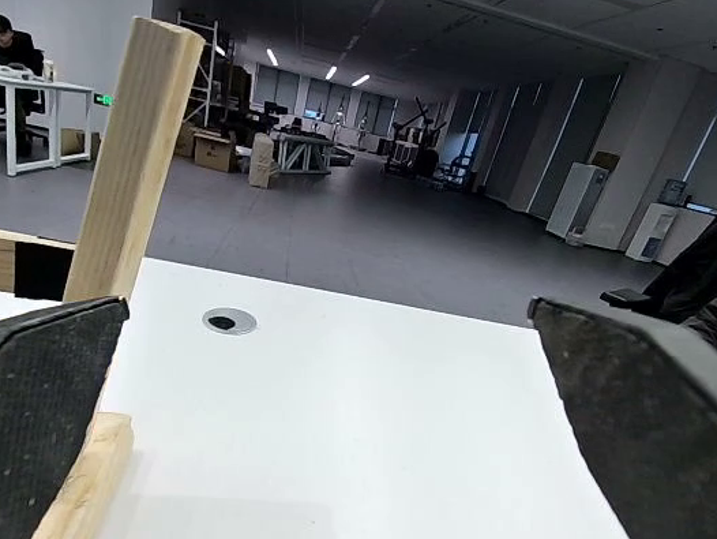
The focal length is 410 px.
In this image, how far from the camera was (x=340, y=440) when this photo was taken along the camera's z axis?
312 mm

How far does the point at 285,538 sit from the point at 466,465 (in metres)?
0.156

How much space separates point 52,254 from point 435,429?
0.305 m

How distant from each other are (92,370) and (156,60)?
11.8 cm

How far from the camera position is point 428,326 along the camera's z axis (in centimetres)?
54.2

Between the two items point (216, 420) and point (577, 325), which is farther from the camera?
point (216, 420)

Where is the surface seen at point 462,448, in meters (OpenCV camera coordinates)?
(0.085, 0.146, 0.340)

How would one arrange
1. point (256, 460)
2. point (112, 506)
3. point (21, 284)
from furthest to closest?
point (256, 460) > point (112, 506) > point (21, 284)

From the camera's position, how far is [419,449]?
325 mm

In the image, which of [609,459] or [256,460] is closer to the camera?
[609,459]

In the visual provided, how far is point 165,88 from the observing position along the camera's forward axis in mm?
149

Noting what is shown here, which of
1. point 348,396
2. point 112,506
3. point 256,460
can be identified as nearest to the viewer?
point 112,506

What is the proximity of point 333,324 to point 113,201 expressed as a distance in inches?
13.62

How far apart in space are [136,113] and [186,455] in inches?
8.42

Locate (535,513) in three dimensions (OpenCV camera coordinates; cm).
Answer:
(12.4, 17.2, 29.5)

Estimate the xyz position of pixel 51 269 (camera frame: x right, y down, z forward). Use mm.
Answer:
(-134, 0, 173)

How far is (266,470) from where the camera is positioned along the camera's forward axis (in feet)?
0.878

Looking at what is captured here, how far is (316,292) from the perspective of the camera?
0.556 metres

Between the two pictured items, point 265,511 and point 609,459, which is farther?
point 265,511

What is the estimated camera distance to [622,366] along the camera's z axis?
0.068m

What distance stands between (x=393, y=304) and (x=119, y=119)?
462 millimetres

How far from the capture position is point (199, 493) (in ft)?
0.786

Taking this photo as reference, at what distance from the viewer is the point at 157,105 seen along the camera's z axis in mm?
150
